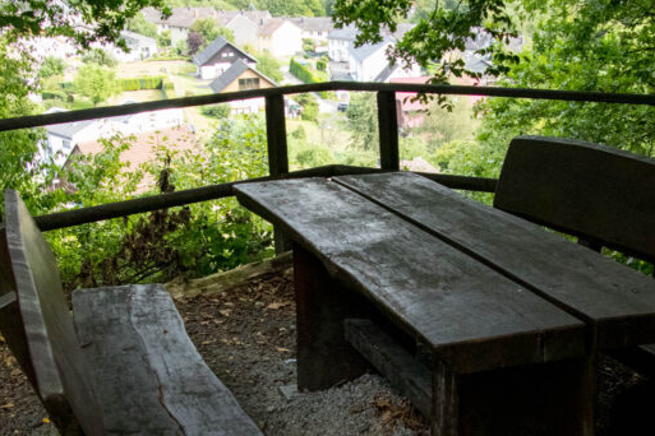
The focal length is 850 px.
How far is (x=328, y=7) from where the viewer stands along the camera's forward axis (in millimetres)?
8250

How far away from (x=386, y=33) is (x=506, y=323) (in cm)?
709

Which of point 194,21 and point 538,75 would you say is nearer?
point 538,75

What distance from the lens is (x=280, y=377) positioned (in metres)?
3.52

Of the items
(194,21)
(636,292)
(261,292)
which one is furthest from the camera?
(194,21)

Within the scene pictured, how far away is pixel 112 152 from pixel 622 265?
6730 mm

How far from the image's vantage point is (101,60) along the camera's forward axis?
8.81 meters

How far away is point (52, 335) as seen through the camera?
5.20 feet

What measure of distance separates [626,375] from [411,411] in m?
0.84

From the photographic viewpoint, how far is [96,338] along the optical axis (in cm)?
285

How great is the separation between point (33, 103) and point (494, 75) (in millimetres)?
4913

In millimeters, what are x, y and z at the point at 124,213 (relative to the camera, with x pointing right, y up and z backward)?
(-977, 16, -4233)

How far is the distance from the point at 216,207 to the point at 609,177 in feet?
11.0

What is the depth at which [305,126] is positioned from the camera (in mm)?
18936

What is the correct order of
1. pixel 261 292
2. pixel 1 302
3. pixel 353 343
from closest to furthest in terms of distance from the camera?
pixel 1 302 → pixel 353 343 → pixel 261 292

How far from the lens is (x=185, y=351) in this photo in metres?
2.74

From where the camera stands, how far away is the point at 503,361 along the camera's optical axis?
1.75 metres

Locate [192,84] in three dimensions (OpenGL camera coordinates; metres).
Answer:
(-3.78, 3.73, -24.80)

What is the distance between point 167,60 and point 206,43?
5792mm

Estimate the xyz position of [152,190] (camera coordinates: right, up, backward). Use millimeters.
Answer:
(-1645, 250, -8279)

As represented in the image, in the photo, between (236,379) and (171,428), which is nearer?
(171,428)

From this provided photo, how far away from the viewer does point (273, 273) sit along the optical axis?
4.83 metres

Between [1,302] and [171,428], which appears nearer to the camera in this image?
[1,302]
